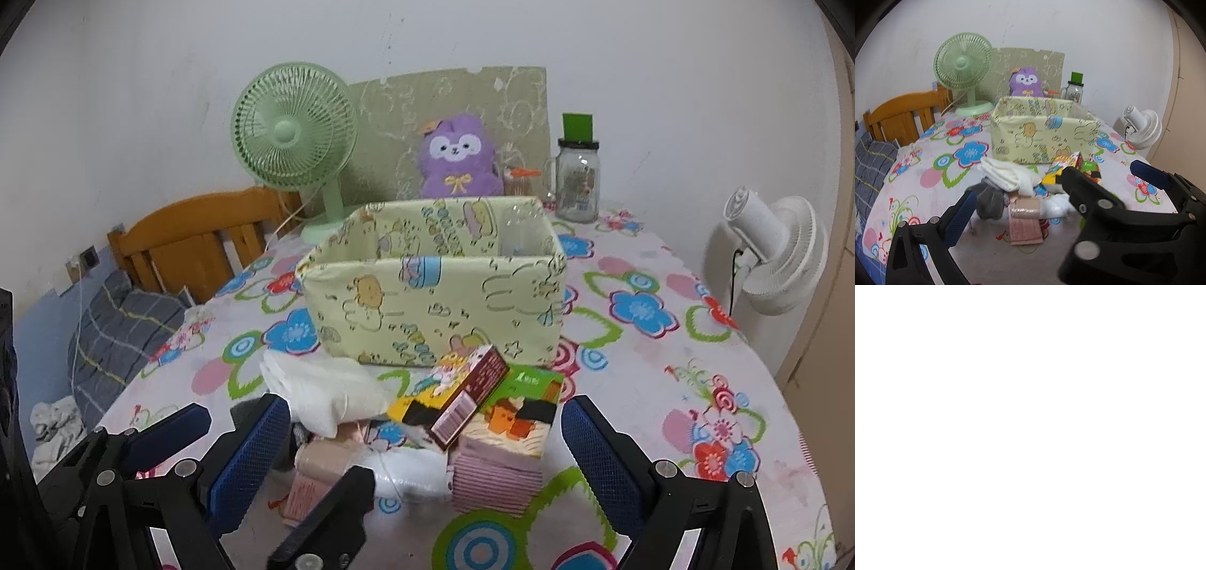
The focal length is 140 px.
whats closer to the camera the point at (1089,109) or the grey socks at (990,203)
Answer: The grey socks at (990,203).
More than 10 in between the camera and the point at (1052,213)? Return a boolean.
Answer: False
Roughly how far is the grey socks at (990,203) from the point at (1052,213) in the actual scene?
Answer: 3.2 in.
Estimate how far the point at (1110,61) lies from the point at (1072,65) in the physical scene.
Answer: 10.2 in.
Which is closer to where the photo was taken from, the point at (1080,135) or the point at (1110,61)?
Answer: The point at (1080,135).
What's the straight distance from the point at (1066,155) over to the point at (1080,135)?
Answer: 1.8 in.
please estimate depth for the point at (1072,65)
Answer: 22.2 in.
